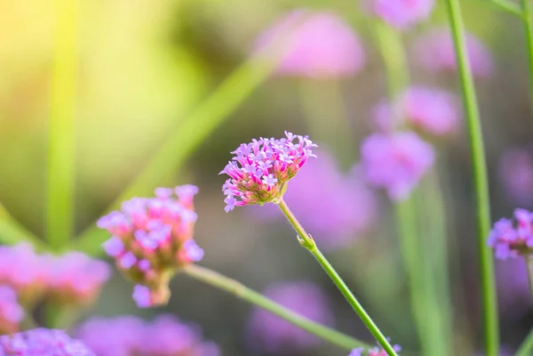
[request] Give me the range from the camera to the green stem at (272,307).
[reply] I'd say 29.9 cm.
[request] distance camera the pink flower cluster at (153,240)
[reply] The pink flower cluster at (153,240) sits about 31.7 cm away.
[request] depth of point (170,237)
[reply] I'd estimate 31.9 cm.
